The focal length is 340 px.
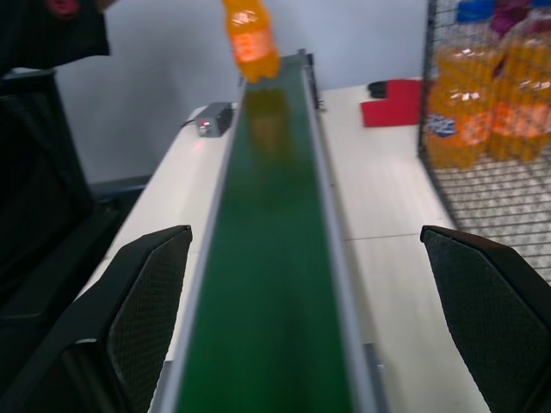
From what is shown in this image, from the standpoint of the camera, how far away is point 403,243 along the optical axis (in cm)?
30.1

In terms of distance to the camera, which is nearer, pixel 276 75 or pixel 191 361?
pixel 191 361

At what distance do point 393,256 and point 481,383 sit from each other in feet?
0.735

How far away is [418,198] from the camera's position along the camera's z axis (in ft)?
1.130

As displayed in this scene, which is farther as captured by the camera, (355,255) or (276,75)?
(276,75)

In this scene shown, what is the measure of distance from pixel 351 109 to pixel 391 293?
0.349 m

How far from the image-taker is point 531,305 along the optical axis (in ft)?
0.198

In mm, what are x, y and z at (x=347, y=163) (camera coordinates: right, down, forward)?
(88, -53, 417)

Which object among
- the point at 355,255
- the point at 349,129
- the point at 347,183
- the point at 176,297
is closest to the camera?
the point at 176,297

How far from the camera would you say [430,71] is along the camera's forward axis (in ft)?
1.095

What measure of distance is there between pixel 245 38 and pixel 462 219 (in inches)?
14.24

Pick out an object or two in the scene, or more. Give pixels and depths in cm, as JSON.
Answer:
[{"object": "bottle", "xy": [251, 39], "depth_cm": 47.0}]

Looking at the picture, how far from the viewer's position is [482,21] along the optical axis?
0.299 m

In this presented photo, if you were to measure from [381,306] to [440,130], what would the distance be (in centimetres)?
20.1

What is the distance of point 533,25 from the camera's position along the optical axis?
0.957ft

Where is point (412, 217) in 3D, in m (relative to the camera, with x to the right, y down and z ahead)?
(0.131, 0.009, 0.325)

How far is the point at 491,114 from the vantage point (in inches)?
12.72

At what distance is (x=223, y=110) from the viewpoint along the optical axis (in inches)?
21.56
